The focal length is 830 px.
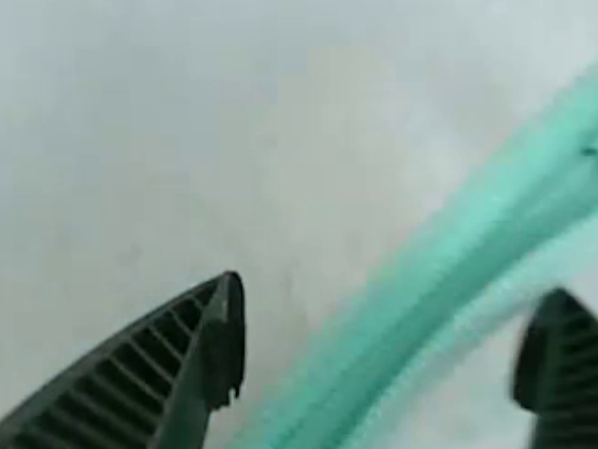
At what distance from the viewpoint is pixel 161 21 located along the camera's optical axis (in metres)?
0.36

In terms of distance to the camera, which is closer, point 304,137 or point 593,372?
point 593,372

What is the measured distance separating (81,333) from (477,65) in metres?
0.20

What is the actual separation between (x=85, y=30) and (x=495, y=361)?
22.7cm

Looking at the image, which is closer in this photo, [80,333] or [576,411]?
[576,411]

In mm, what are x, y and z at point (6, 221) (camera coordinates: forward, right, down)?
(367, -129, -1)

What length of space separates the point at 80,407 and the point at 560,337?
6.6 centimetres

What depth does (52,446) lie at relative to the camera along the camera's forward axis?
93 millimetres

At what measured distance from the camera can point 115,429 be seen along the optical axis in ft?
0.32

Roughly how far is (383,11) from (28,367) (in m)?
0.21

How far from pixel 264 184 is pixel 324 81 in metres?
0.05

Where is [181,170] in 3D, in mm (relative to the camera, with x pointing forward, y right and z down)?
(352, -50, -23)

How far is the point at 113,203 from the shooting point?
0.36 metres

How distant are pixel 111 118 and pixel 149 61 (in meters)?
0.03

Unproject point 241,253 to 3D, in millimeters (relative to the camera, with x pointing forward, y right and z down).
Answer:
(341, -23, 12)

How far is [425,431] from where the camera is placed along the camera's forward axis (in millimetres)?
316

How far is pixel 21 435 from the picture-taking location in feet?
0.31

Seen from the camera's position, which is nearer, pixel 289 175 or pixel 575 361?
pixel 575 361

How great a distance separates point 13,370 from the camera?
35.6cm

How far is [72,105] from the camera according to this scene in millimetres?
367

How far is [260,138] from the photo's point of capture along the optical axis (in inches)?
13.60
